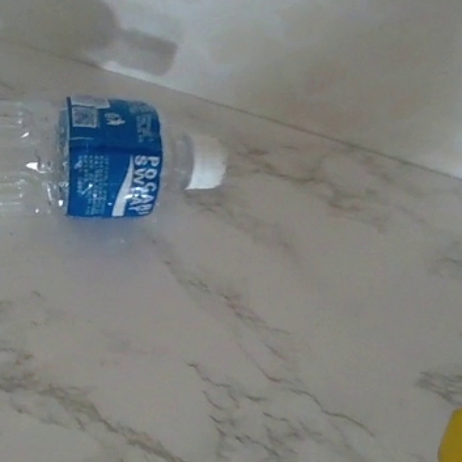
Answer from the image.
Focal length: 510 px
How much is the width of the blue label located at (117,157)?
4.7 cm.

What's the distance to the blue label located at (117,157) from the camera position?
25.2 cm.

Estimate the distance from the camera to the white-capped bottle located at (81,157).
24.9 cm.

